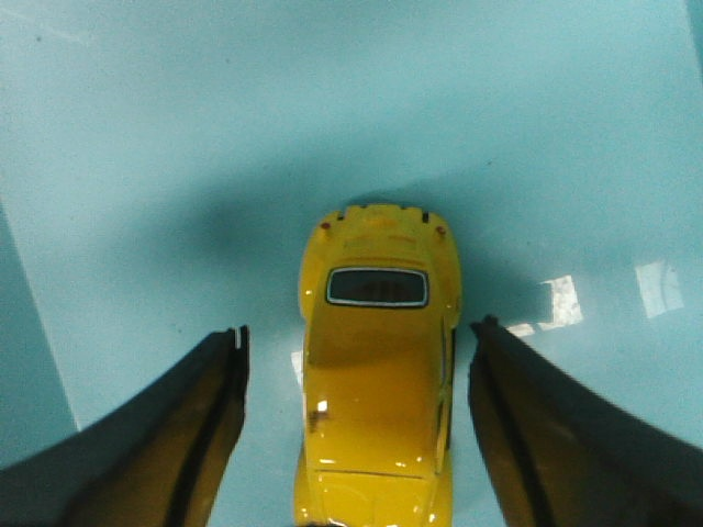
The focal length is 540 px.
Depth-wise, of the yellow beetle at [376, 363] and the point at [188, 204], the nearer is the yellow beetle at [376, 363].
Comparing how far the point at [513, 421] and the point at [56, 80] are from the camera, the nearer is the point at [513, 421].
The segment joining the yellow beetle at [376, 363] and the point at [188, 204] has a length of 0.085 metres.
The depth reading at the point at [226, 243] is 0.176 metres.
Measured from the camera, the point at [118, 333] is 0.182 metres away.
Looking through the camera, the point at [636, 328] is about 0.166 metres away.
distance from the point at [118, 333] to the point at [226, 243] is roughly 0.049 metres
